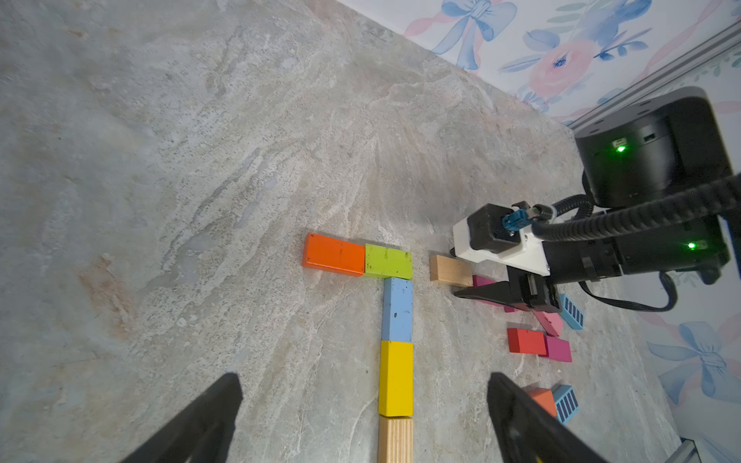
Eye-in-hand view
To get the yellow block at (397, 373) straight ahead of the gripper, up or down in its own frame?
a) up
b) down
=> b
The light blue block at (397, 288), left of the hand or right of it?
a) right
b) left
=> a
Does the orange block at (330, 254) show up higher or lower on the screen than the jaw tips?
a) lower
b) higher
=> b
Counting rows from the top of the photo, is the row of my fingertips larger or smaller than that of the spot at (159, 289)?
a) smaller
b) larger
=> b
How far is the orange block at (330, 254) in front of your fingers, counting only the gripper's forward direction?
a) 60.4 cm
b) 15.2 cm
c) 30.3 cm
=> b
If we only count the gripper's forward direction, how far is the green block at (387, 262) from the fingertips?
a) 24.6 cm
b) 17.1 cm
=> b
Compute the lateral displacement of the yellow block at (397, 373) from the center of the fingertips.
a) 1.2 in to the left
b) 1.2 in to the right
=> b
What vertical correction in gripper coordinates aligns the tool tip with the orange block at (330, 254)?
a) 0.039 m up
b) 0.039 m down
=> b
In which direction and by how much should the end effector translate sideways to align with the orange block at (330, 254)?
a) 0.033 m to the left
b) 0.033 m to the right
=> a
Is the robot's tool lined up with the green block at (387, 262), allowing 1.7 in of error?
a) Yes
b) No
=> b
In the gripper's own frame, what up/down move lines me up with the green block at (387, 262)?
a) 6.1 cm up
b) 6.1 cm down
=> b
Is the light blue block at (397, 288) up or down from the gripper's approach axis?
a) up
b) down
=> b
